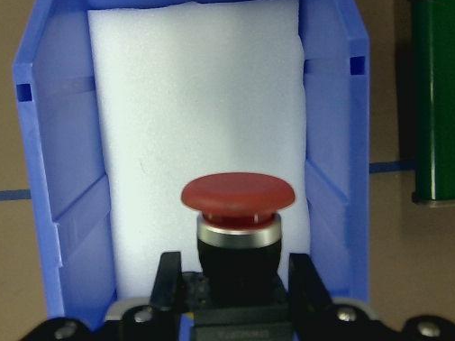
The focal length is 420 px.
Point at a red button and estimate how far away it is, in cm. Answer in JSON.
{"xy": [234, 200], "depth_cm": 14.0}
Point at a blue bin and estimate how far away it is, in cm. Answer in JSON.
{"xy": [52, 66], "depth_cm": 27.3}
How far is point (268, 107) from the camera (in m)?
0.348
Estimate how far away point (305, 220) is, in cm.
36.3
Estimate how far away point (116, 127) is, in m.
0.354
